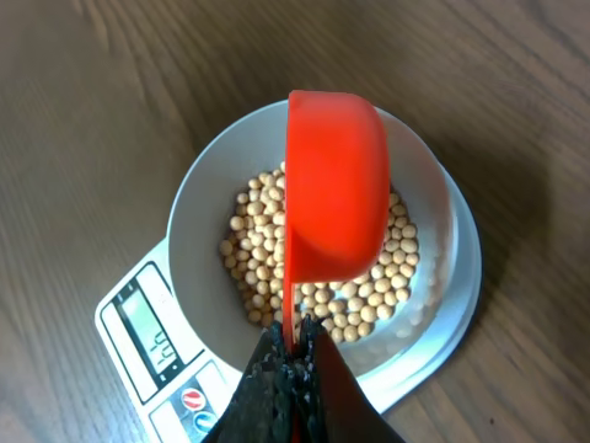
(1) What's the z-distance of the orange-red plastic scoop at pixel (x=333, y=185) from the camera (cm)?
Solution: 10 centimetres
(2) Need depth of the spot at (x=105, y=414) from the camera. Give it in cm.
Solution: 25 centimetres
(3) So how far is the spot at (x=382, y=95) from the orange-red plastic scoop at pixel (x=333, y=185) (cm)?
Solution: 18 centimetres
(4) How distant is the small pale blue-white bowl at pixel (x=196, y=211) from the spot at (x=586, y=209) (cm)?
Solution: 20 centimetres
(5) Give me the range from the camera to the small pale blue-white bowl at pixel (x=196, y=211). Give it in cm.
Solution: 19 centimetres
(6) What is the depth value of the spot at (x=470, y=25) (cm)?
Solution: 25 centimetres
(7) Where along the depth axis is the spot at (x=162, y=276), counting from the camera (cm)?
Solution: 24 centimetres
